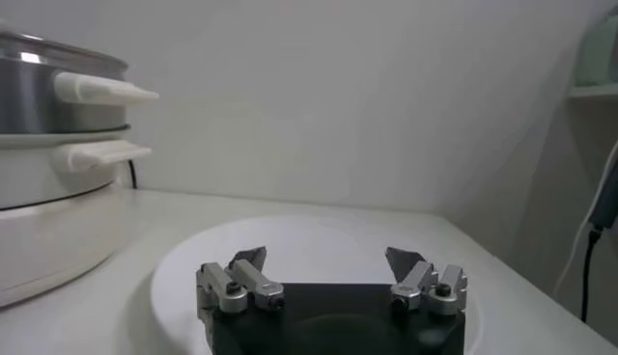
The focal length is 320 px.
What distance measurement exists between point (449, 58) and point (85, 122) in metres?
0.583

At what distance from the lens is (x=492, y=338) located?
28.9cm

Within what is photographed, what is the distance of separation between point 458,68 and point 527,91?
0.148m

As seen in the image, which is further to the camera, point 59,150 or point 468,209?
point 468,209

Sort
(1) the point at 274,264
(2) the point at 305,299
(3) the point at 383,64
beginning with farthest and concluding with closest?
(3) the point at 383,64 > (1) the point at 274,264 > (2) the point at 305,299

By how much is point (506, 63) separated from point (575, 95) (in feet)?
0.478

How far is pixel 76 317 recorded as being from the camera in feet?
0.870

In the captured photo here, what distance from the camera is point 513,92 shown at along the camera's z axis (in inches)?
23.98

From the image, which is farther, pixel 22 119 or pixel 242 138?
pixel 242 138

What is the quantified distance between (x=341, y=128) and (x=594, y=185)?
546 mm

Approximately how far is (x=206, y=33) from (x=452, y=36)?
1.491ft

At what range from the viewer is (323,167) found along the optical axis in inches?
24.83

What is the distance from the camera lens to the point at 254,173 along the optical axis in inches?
24.79

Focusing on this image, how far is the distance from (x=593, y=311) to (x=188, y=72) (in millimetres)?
910

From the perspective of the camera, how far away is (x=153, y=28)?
0.573 m

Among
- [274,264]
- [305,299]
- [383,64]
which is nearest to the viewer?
[305,299]

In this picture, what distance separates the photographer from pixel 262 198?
25.25 inches

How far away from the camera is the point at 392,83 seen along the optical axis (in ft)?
1.965

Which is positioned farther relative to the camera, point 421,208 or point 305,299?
point 421,208

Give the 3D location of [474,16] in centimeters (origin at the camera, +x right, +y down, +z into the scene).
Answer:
(29.8, -29.8, 57.6)

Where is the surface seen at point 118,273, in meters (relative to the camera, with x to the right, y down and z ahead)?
(-0.207, 0.101, 0.335)

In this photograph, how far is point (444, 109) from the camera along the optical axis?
61.3cm

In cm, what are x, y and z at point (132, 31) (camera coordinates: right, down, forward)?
(-32.9, -27.0, 57.4)
